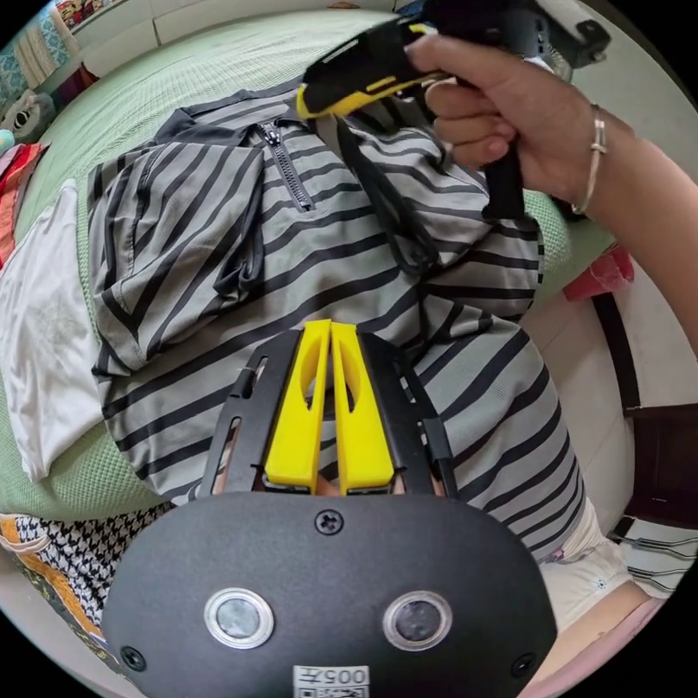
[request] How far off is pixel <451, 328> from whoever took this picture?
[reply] 227 millimetres.
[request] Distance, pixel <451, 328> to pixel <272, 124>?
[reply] 373 millimetres.
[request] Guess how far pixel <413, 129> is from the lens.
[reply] 267 millimetres.
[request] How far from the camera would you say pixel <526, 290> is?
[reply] 286 millimetres.
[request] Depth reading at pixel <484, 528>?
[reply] 48 millimetres.
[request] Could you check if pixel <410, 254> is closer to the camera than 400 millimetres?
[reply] Yes.
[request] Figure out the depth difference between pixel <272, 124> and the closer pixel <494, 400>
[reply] 60 millimetres.
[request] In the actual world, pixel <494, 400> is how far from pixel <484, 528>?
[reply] 168 millimetres.
